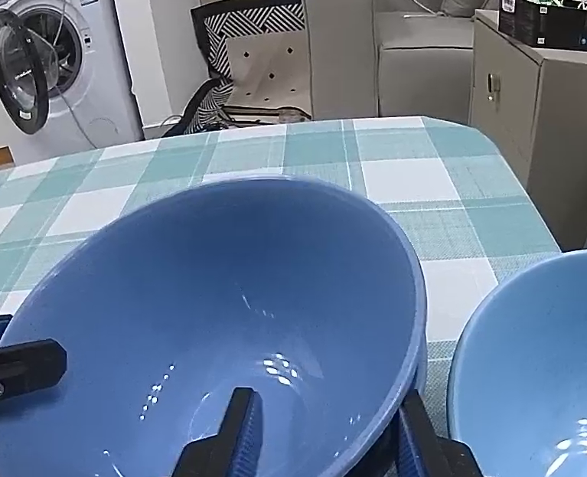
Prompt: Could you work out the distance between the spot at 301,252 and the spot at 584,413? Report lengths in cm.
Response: 15.0 centimeters

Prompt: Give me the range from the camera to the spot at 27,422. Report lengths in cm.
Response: 14.8 centimeters

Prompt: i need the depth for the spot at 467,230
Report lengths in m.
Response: 0.333 meters

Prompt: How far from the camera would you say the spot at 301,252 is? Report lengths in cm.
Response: 20.2 centimeters

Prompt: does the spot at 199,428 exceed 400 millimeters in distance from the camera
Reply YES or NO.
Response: NO

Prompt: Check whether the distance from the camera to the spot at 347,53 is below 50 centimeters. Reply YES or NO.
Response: NO

